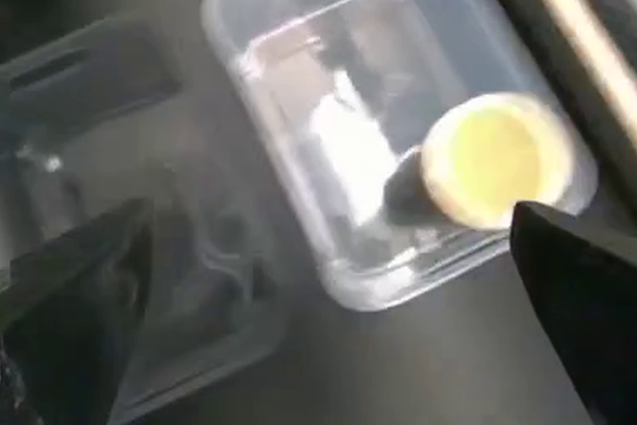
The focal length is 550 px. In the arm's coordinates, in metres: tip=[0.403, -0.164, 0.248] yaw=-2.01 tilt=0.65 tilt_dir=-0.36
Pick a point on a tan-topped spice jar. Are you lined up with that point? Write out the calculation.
Tan-topped spice jar: at (491, 159)
Spot straight below the gripper: (327, 271)
Error right in the image ≈ 0.067 m
Error up in the image ≈ 0.041 m
Image right, in the arm's axes = (cos(yaw), sin(yaw)) = (cos(-2.01), sin(-2.01)) = (-0.425, -0.905)
Image up, in the arm's axes = (-sin(yaw), cos(yaw)) = (0.905, -0.425)
Move = error right · image right + error up · image up = 0.067 · (-0.425, -0.905) + 0.041 · (0.905, -0.425) = (0.009, -0.078) m
Target = tip + move = (0.403, -0.164) + (0.009, -0.078) = (0.412, -0.242) m
Length of the move = √(0.009² + (-0.078)²) = 0.079 m
Lined up (within 0.02 m)? 0.079 ≥ 0.02, so no
